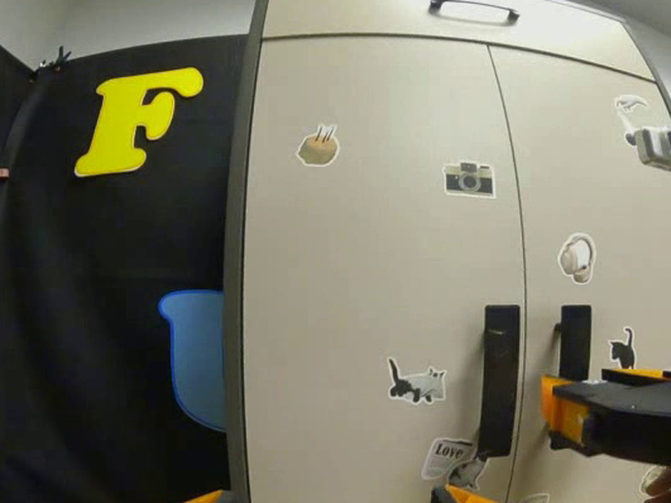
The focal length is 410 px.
Q1. From where the camera sits, does the spot at pixel x=133, y=444 lie nearer than the spot at pixel x=300, y=282?
A1. No.

Q2. Let me know the depth of the spot at pixel x=247, y=455.
A2. 31.7 cm.

Q3. Depth-wise, which is further back, the spot at pixel x=445, y=18 or the spot at pixel x=14, y=228?
A3. The spot at pixel x=14, y=228.

